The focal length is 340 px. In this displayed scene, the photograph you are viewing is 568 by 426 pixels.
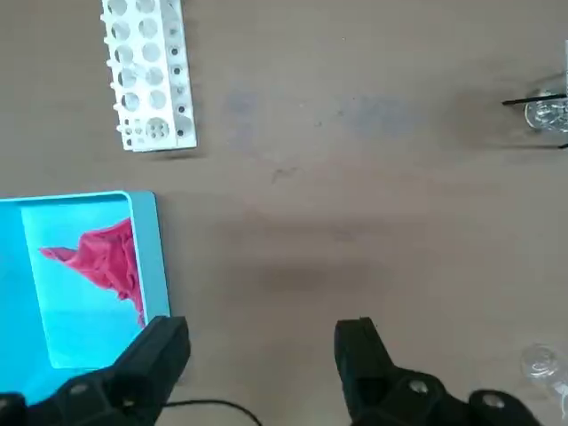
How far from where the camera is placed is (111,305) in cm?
58.0

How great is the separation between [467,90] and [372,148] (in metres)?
0.165

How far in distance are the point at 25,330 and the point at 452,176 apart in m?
0.728

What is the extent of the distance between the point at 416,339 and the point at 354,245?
0.655ft

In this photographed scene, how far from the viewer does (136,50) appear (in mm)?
429

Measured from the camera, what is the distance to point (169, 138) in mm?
440

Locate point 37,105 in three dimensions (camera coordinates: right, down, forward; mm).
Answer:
(-385, -173, 526)

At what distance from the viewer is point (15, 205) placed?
54.4 cm

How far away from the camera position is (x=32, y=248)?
56.5 centimetres

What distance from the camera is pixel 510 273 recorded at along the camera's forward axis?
1.837 feet

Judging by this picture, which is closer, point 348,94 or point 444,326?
point 348,94

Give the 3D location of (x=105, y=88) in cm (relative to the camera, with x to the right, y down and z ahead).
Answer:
(-27.8, -19.6, 52.1)

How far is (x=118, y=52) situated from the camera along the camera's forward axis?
16.89 inches

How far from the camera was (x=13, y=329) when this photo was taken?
0.533 m

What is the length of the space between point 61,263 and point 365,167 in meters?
0.523

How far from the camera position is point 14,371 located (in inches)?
20.90

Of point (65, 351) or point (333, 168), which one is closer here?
point (333, 168)

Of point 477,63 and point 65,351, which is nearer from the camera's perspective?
point 477,63

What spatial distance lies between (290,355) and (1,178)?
55.5cm

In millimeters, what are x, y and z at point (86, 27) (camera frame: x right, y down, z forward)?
(-298, -282, 507)

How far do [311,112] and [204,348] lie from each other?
432 mm
